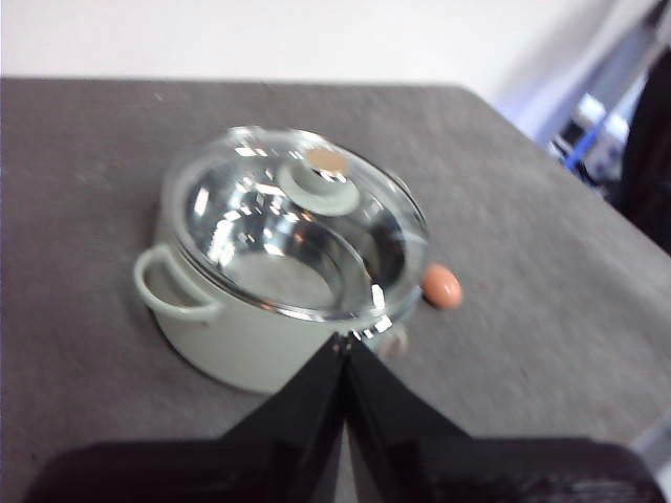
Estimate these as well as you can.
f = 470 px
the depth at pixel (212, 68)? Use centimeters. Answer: 80.1 cm.
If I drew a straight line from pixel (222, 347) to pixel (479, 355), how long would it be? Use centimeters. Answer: 31.8 cm.
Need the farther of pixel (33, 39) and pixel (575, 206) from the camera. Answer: Pixel (575, 206).
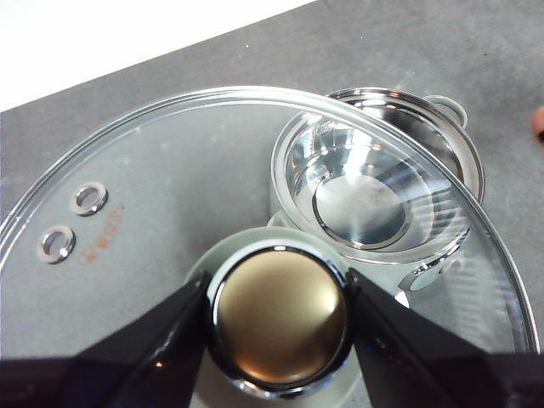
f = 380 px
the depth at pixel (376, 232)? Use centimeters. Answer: 49.2 cm.
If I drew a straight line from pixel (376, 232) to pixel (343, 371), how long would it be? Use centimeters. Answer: 38.4 cm.
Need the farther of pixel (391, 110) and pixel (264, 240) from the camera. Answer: Pixel (391, 110).
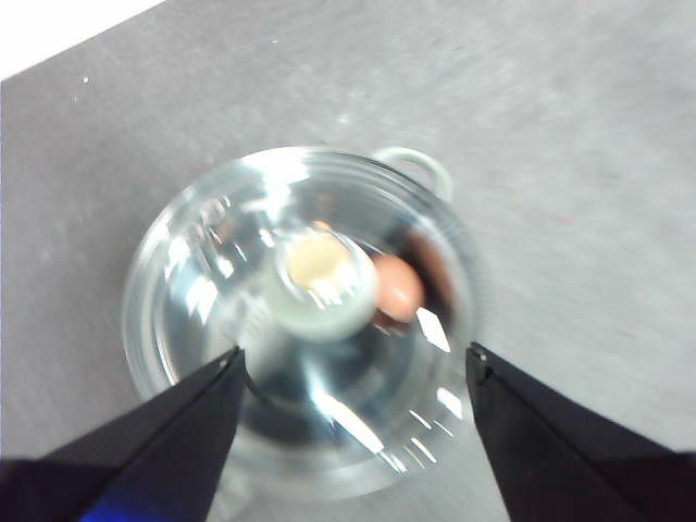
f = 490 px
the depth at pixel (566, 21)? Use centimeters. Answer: 66.1 cm.
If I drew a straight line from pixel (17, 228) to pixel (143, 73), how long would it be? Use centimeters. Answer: 22.3 cm.
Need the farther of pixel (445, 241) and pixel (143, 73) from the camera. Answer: Pixel (143, 73).
